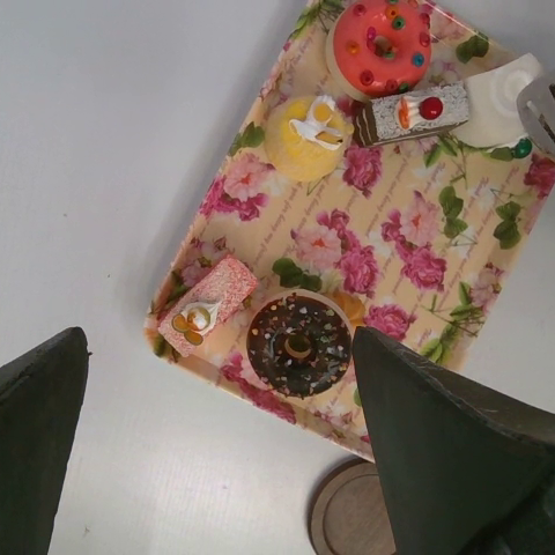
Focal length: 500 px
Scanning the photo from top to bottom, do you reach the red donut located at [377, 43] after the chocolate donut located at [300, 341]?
No.
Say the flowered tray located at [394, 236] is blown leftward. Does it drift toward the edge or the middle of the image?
The middle.
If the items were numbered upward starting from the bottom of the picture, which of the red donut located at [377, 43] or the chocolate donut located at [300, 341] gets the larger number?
The red donut.
